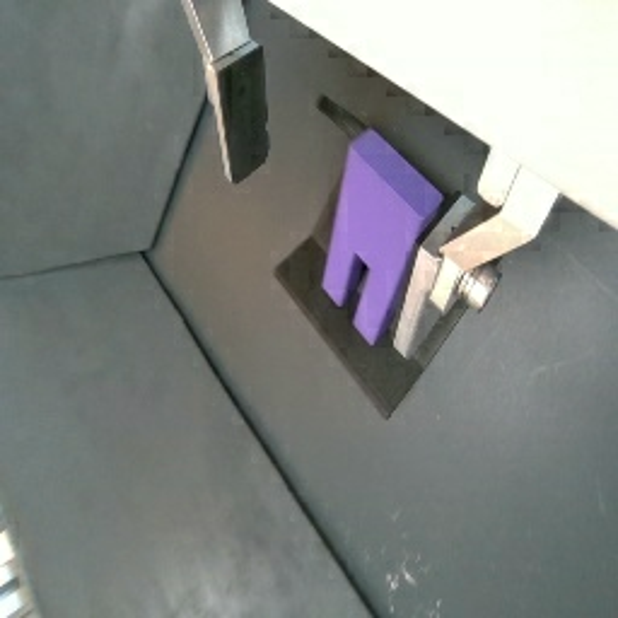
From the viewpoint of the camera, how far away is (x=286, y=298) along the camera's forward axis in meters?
0.335

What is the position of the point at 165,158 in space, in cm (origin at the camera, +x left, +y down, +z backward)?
(13.8, -11.4, -37.8)

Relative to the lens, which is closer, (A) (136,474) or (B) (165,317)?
(A) (136,474)

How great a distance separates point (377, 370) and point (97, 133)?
1.029ft

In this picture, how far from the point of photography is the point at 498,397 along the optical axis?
25.2 cm

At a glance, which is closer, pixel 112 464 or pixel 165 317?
pixel 112 464

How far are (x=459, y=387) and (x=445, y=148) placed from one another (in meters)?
0.125

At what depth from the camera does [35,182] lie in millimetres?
378

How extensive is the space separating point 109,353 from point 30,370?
0.256 ft

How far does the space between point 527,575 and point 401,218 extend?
20.5 cm

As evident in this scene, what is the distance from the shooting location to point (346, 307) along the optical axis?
0.935 ft

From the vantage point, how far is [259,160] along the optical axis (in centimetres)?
16.7

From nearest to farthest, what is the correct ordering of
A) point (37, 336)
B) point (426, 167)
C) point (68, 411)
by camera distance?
1. point (426, 167)
2. point (68, 411)
3. point (37, 336)

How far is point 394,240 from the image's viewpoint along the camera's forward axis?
21.0 cm

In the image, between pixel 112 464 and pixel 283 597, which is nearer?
pixel 283 597

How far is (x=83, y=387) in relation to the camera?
37.1 centimetres

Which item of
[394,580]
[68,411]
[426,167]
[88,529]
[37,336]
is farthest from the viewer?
[37,336]

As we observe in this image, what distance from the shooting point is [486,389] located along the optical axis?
0.838ft

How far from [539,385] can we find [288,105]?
24.5cm

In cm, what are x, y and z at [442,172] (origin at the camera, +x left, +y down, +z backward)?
(-9.7, -7.1, -25.9)

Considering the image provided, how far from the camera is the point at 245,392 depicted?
37.0cm

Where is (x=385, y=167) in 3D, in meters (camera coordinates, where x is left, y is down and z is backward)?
(-0.044, -0.057, -0.202)

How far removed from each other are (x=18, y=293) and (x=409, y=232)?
1.384 feet
